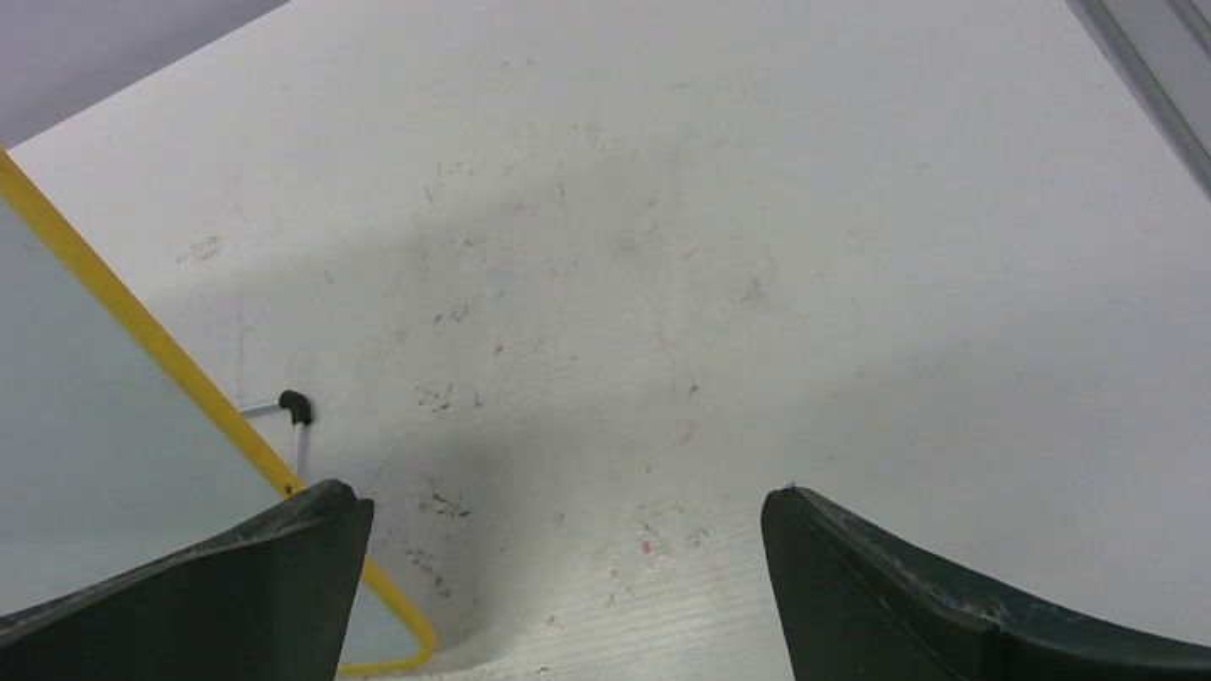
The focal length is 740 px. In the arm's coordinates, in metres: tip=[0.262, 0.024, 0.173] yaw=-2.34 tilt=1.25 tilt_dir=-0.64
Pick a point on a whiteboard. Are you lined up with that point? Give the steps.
Whiteboard: pixel (66, 457)
Spot straight below the gripper: (716, 588)
Offset right in the picture ~ -0.181 m
Offset up in the picture ~ 0.031 m
Picture right, in the arm's axes = (cos(yaw), sin(yaw)) = (cos(-2.34), sin(-2.34)) = (-0.696, -0.718)
Picture up, in the arm's axes = (-sin(yaw), cos(yaw)) = (0.718, -0.696)
Move = offset right * picture right + offset up * picture up = -0.181 * (-0.696, -0.718) + 0.031 * (0.718, -0.696) = (0.148, 0.108) m
Target = tip + move = (0.262, 0.024) + (0.148, 0.108) = (0.410, 0.132) m
Distance to move = sqrt(0.148**2 + 0.108**2) = 0.183 m
Lined up (within 0.02 m)? 0.183 >= 0.02, so no
